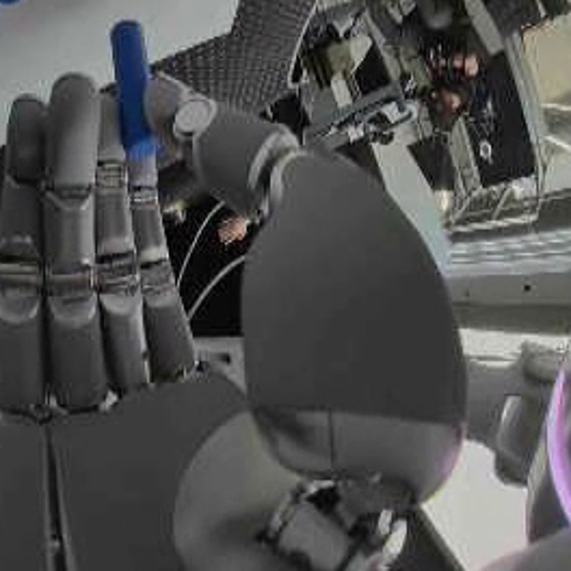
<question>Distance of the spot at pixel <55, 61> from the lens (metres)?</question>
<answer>Close to 0.104 metres.</answer>
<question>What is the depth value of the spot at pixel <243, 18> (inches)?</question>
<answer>Roughly 7.5 inches from the viewpoint.</answer>
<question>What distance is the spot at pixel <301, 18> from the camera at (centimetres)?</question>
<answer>About 24.6 centimetres.</answer>
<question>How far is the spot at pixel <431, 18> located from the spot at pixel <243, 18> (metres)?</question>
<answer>Close to 2.453 metres.</answer>
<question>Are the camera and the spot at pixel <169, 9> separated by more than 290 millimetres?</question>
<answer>nope</answer>
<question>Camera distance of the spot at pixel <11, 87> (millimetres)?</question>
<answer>The depth is 95 millimetres.</answer>
